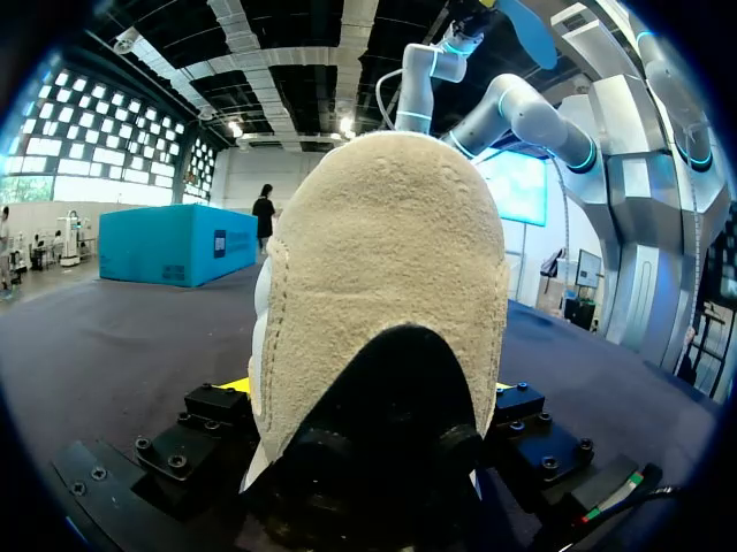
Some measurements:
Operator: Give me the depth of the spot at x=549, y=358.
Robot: 0.20 m
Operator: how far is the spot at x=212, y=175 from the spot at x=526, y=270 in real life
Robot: 7.75 m
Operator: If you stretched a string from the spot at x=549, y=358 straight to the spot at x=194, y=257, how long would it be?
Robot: 0.51 m
